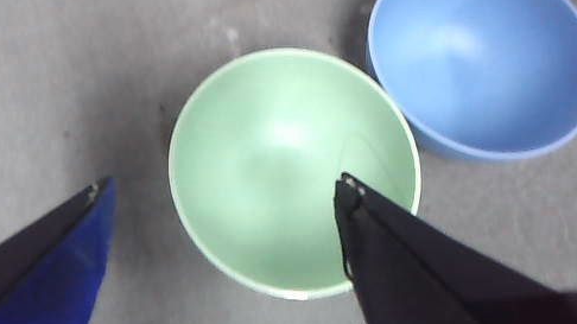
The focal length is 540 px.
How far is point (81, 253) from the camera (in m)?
0.107
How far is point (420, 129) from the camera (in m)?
0.345
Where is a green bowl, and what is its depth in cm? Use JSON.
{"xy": [295, 169], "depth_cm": 39.2}
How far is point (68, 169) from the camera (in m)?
0.403
